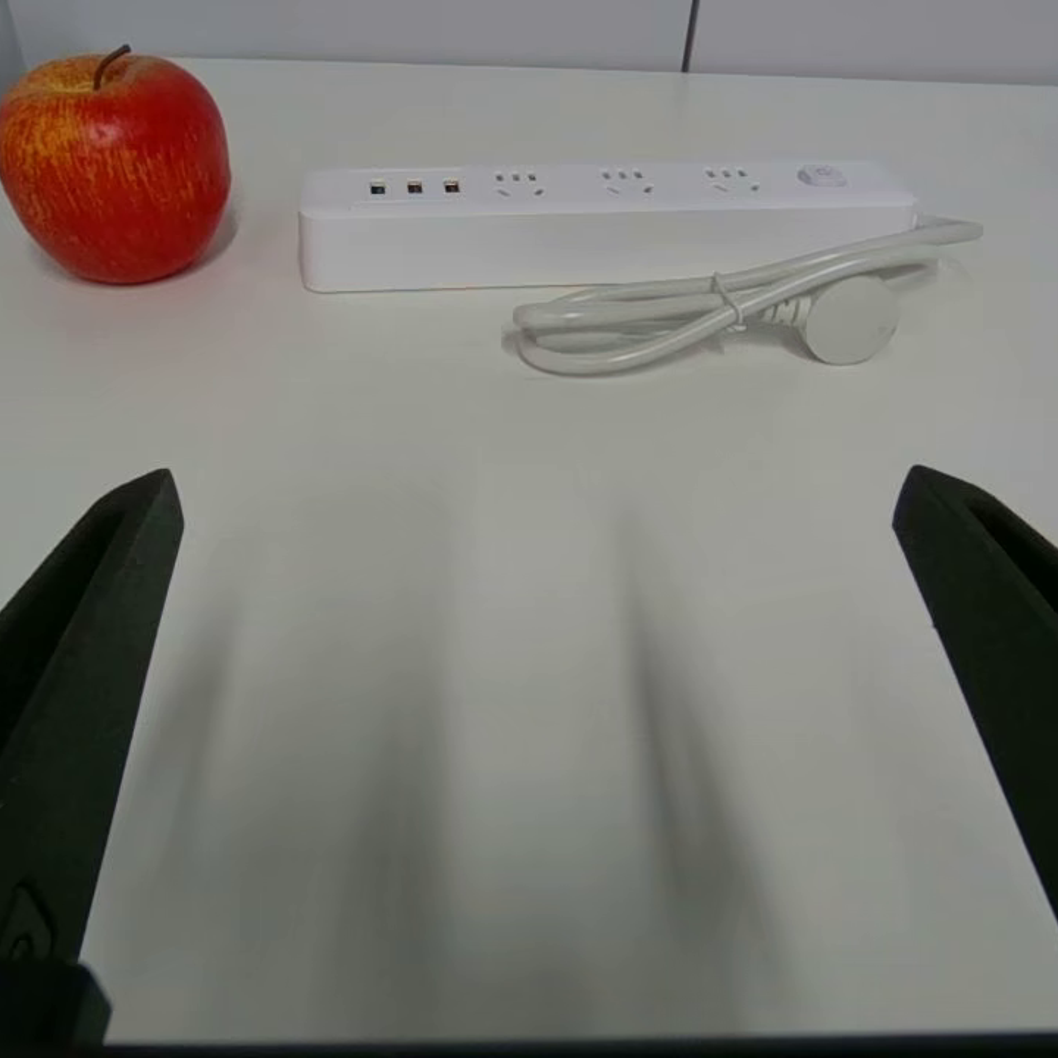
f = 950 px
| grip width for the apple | 7.8 cm |
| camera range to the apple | 31.6 cm |
